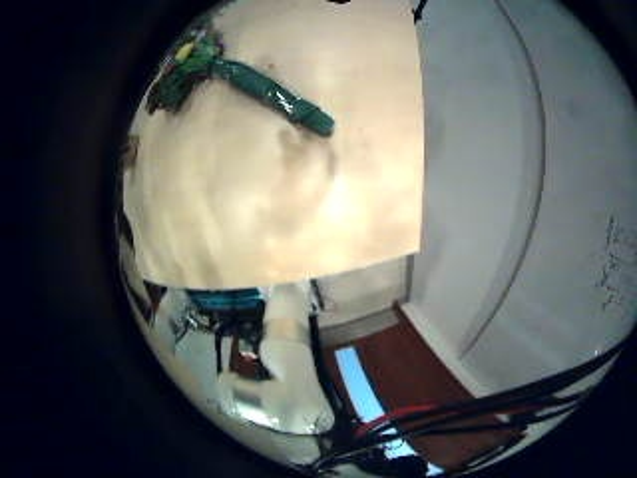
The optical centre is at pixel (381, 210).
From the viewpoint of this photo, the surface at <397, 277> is 1504 mm away.
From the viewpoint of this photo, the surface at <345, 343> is 1210 mm away.
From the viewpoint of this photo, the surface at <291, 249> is 271 mm away.
